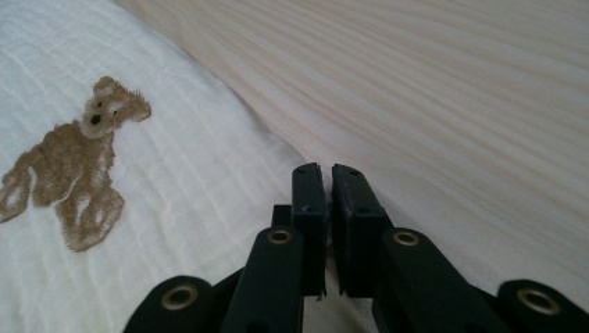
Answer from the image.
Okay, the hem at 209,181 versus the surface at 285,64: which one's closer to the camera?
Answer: The hem at 209,181.
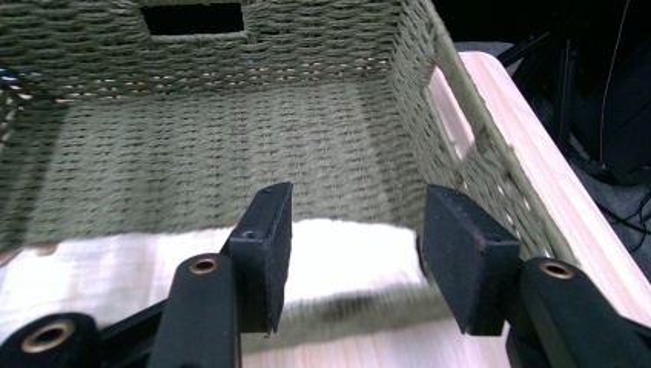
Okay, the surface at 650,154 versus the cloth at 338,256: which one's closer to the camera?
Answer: The cloth at 338,256.
